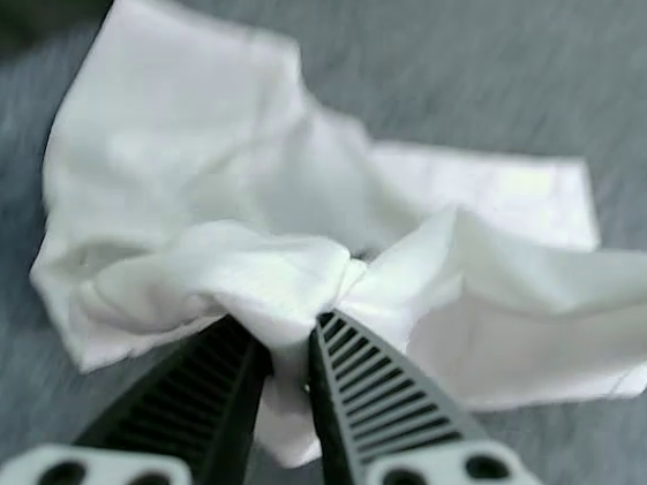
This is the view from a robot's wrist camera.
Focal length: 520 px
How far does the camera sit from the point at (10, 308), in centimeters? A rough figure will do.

22 centimeters

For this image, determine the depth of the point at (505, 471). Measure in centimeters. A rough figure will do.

8 centimeters

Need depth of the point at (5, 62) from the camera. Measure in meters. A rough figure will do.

0.24 meters

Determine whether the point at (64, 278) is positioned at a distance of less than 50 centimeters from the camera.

yes

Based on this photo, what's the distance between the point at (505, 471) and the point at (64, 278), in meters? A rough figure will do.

0.20 meters

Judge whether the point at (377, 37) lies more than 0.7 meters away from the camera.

no

